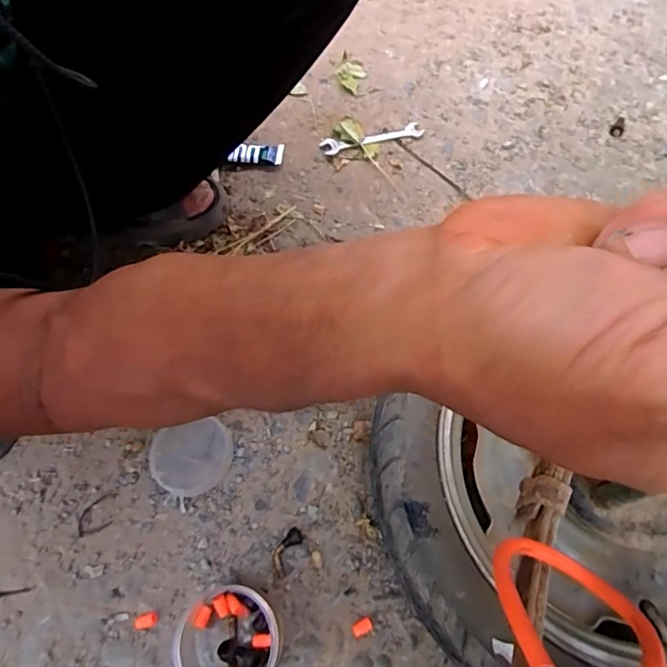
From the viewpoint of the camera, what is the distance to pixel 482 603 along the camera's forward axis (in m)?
0.381

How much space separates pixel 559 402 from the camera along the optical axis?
0.116 meters

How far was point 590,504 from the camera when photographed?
39.9cm

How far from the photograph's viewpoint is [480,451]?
18.61 inches

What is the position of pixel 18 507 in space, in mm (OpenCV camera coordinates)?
(-314, 173, 508)

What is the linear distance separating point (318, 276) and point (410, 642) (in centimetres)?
41.0

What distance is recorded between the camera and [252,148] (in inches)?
27.06

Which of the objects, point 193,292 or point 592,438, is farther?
point 193,292

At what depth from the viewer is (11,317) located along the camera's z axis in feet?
0.896

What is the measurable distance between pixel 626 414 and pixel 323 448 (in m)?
0.429

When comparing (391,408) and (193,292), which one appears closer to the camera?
(193,292)

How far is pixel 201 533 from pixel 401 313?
43.2 cm

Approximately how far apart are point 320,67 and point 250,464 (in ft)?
1.977

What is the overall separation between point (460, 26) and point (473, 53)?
0.073m

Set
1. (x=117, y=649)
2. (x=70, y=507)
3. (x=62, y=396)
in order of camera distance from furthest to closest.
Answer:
1. (x=70, y=507)
2. (x=117, y=649)
3. (x=62, y=396)

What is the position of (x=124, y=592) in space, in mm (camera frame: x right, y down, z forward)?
(-193, 239, 470)

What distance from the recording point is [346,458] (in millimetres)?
515

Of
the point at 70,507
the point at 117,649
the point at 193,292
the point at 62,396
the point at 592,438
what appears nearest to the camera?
the point at 592,438

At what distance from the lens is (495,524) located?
442 millimetres

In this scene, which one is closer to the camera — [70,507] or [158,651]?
[158,651]

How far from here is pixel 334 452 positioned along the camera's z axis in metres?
0.518

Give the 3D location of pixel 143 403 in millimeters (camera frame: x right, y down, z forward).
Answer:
(-90, 33, 242)

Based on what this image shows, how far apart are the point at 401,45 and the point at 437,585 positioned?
0.754 metres
